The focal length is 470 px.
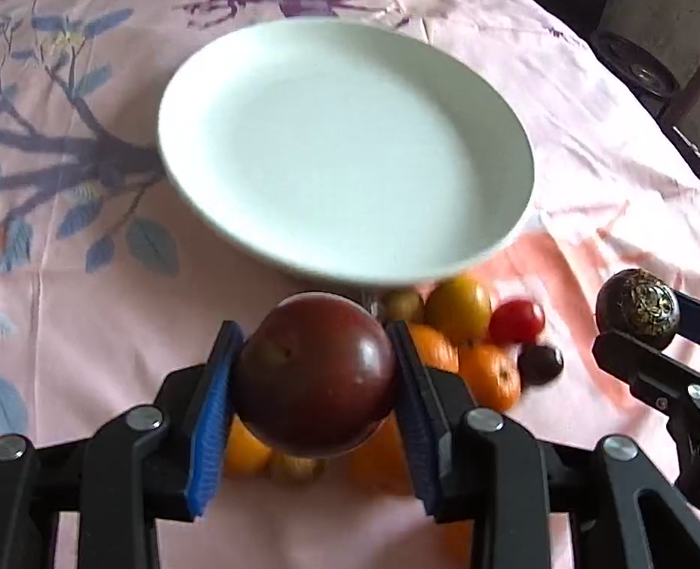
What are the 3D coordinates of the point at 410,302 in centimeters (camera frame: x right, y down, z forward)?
(3.1, 1.0, 23.8)

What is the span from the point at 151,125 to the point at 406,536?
0.991 feet

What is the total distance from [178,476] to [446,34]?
471mm

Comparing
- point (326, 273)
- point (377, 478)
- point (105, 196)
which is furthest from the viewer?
point (105, 196)

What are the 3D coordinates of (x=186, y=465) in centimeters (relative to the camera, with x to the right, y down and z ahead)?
(-2.6, 3.1, 7.0)

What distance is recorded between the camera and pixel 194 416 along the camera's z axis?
0.261 feet

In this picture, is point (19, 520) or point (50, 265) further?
point (50, 265)

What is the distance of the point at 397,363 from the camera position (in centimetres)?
10.9

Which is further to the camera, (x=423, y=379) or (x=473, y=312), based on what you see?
(x=473, y=312)

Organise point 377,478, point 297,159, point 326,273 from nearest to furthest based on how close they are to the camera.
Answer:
point 377,478, point 326,273, point 297,159

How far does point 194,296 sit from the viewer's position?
240 mm

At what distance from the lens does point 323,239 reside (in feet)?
0.872

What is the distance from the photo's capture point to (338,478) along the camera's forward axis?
0.676ft

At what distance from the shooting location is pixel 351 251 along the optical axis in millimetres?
265

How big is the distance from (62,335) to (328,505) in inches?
6.26

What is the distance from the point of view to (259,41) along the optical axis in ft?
1.065

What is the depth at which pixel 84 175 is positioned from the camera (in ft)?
0.864

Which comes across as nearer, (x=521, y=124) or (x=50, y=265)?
(x=50, y=265)

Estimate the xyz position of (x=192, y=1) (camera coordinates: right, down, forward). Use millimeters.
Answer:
(-159, -286, 390)

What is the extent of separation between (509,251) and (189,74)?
0.252 metres

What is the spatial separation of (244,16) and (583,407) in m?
0.429

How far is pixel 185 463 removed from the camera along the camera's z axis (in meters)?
0.070

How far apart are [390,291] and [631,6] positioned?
1683 mm
